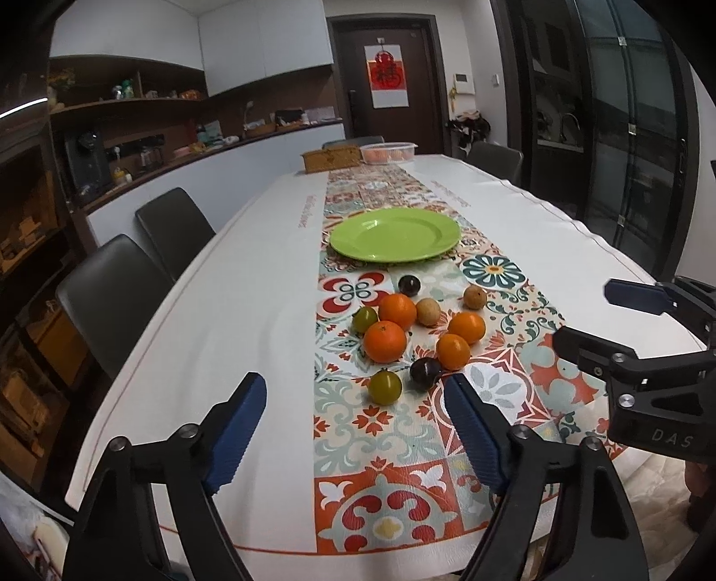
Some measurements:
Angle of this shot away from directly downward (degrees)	55 deg
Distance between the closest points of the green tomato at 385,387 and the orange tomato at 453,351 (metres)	0.041 m
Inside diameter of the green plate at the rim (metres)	0.190 m
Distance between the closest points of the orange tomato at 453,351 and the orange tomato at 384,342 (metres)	0.029 m
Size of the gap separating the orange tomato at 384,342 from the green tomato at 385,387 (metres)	0.021 m
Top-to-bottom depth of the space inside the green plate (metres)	0.016 m
